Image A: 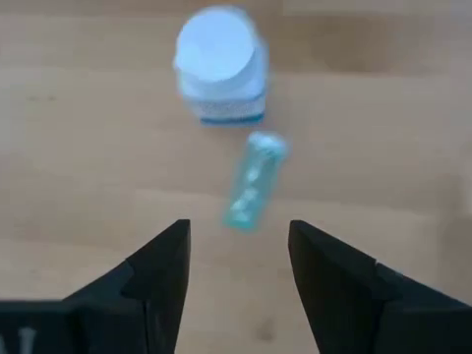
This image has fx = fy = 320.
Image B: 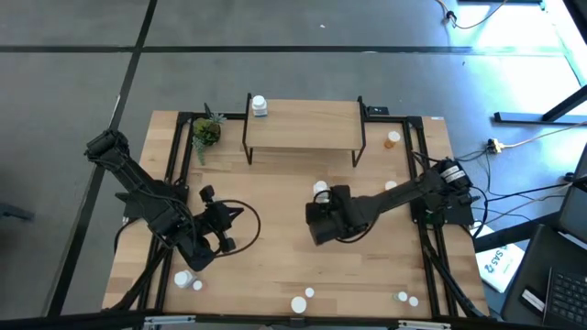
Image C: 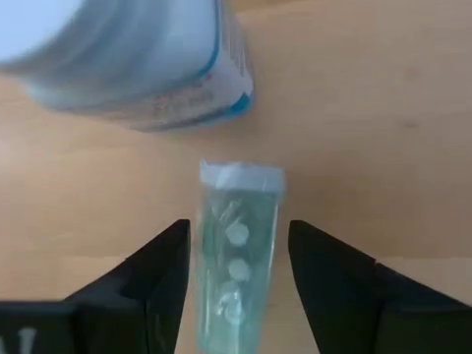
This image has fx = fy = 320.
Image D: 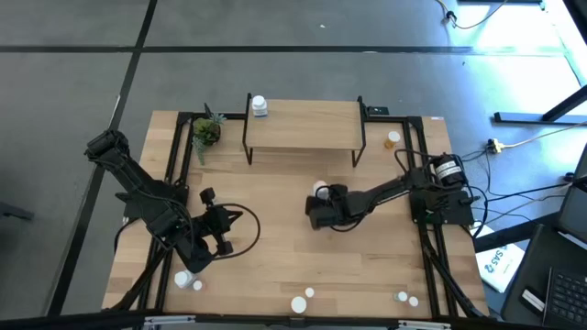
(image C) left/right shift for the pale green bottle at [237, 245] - 0.2 cm left
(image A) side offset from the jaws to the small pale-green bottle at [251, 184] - 1.5 cm right
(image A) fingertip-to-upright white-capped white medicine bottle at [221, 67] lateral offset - 0.7 cm left
